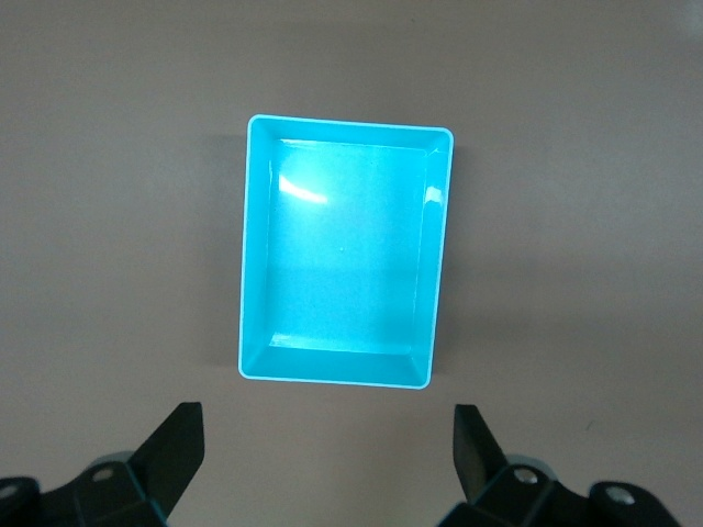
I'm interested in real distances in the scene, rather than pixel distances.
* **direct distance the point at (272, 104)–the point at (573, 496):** 58.4cm
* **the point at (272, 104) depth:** 58.7cm
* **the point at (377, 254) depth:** 61.7cm
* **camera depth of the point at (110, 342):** 62.5cm
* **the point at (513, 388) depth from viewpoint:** 64.7cm
